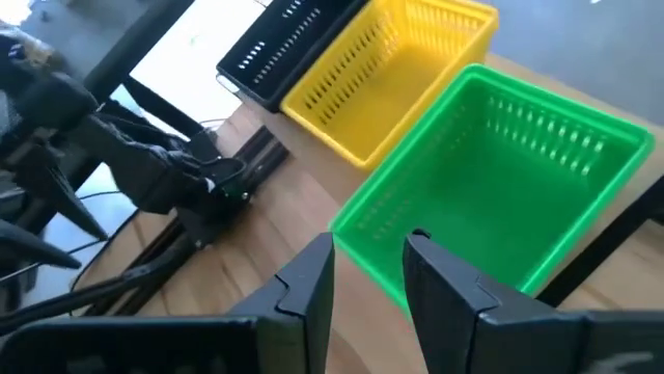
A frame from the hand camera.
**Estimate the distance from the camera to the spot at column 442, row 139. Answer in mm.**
245mm

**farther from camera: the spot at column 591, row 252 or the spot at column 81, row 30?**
the spot at column 81, row 30

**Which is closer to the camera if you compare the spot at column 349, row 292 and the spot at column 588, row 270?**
the spot at column 588, row 270

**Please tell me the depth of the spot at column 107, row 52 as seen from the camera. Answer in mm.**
666mm

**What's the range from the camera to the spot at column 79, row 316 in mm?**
604mm

